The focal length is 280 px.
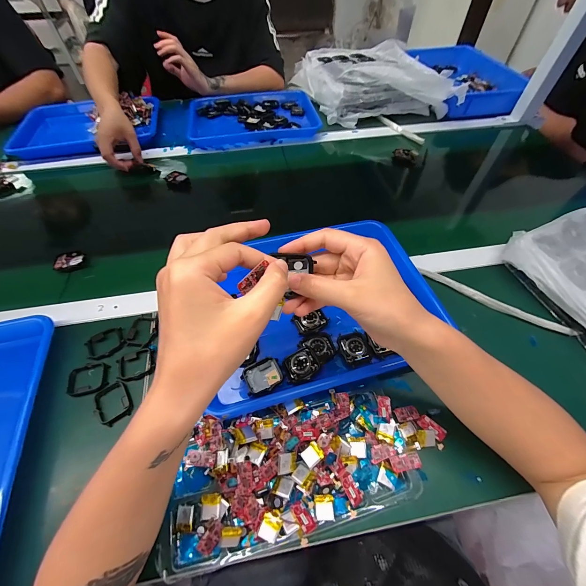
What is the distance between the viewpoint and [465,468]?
30.7 cm

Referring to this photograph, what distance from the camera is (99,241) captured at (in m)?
1.474

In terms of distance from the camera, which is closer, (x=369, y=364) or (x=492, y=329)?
(x=369, y=364)

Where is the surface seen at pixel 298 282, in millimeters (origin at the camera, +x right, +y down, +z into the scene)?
(4, -9, 235)

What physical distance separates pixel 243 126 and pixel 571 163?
75.1 centimetres

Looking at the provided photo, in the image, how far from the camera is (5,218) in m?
1.061

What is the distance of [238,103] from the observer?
759 mm

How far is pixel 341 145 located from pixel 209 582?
93.0 centimetres

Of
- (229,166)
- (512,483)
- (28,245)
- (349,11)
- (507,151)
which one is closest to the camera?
(512,483)

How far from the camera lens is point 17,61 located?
0.812m

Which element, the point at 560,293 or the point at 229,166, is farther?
the point at 229,166

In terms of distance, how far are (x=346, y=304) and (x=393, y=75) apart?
70.7 centimetres

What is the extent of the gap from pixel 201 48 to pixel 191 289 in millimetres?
1033

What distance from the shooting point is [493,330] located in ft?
1.311

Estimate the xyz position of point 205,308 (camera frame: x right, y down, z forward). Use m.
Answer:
(-0.051, 0.009, 0.164)

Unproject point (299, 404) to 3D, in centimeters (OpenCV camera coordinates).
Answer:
(0.7, 12.7, 32.1)

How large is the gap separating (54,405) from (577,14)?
3.699ft

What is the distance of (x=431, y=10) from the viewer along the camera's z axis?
4.200 ft

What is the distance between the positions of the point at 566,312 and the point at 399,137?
20.65 inches

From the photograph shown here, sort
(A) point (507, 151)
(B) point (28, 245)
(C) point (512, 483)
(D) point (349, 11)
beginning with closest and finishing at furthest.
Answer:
(C) point (512, 483), (A) point (507, 151), (B) point (28, 245), (D) point (349, 11)

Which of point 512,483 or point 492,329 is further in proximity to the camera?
point 492,329

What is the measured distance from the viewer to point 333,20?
2.129m

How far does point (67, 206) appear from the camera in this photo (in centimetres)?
113.3
